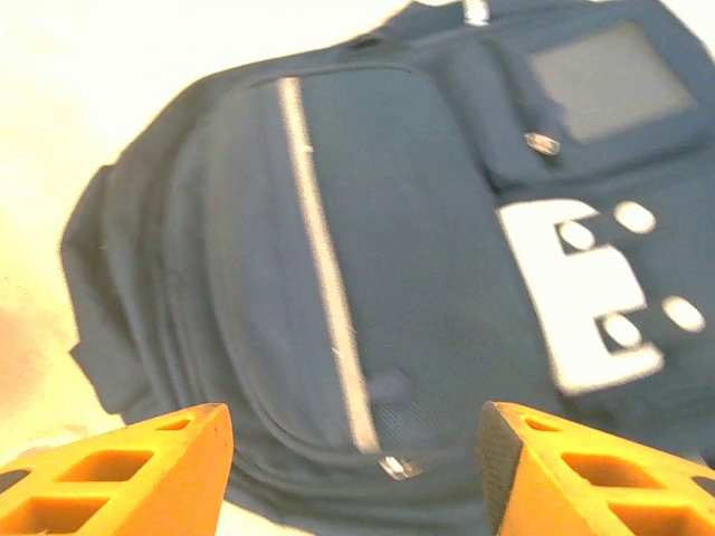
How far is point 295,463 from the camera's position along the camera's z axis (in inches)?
7.94

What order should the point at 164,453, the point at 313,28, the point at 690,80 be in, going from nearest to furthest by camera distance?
the point at 164,453, the point at 690,80, the point at 313,28

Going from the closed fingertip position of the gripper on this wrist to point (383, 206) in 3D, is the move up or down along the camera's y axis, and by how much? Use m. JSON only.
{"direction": "up", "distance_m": 0.068}

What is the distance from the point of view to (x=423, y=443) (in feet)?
0.667

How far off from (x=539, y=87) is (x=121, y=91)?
0.329 metres

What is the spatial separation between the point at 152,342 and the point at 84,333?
0.043m

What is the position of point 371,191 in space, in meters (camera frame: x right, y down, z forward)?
(0.010, -0.043, 0.259)

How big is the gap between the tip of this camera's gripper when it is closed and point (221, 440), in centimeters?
2.8

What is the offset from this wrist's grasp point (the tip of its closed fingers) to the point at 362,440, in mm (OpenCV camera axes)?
(3, 46, 106)

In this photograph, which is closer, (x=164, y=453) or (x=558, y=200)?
(x=164, y=453)

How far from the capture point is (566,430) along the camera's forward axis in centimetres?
7.7

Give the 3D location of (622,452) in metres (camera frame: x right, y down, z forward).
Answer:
(0.043, 0.030, 0.070)

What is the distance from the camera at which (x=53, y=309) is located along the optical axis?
287mm

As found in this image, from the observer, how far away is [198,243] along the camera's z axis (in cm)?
24.4

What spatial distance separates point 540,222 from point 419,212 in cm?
7.1

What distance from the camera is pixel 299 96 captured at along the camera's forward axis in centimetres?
27.9

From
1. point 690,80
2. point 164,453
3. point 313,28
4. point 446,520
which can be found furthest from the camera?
point 313,28

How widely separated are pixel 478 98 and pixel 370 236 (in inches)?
4.86

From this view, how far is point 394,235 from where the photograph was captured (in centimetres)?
25.0

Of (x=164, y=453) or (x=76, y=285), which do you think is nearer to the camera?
(x=164, y=453)

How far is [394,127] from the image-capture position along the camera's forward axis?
276mm

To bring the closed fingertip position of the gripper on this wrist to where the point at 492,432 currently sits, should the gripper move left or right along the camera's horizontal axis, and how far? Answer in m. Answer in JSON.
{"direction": "right", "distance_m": 0.026}

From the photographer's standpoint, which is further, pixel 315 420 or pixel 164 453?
pixel 315 420

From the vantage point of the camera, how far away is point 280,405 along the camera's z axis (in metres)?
0.205

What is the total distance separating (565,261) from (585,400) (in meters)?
0.075

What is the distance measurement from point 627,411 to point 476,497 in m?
0.091

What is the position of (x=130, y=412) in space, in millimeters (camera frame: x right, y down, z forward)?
(-121, 79, 234)
